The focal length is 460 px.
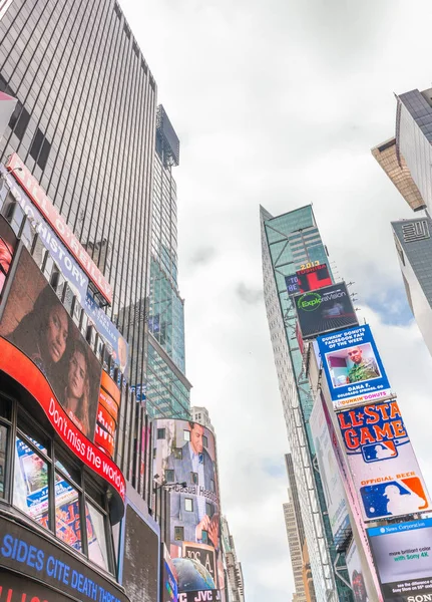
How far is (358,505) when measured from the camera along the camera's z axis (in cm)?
4703

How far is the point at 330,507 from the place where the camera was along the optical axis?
5556cm

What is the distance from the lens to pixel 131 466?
32.0 metres

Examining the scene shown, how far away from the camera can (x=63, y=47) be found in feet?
240

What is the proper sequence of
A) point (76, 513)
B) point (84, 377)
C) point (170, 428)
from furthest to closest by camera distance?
point (170, 428) → point (84, 377) → point (76, 513)

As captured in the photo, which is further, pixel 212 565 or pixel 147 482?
pixel 212 565

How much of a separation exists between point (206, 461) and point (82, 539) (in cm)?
4522

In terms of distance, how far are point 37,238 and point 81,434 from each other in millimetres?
14849

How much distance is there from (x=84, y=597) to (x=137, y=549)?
524 inches

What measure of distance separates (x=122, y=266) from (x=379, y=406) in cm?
4633

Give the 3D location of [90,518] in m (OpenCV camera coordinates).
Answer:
(-3.66, 6.34, 13.32)

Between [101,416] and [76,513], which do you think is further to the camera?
[101,416]

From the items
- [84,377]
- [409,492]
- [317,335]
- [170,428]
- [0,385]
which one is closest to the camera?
[0,385]

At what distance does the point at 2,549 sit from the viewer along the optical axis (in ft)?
24.7

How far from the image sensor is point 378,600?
3994cm

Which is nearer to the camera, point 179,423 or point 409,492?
point 409,492

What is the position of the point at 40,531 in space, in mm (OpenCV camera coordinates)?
(-3394, 4451, 8820)

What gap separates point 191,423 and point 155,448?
5.84 meters

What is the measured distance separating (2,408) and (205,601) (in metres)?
29.4

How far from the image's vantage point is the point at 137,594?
69.0 feet

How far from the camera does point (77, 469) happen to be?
13.2 m

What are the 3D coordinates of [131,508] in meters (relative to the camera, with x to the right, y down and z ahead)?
(-4.18, 10.27, 22.61)

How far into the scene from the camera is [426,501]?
149 feet
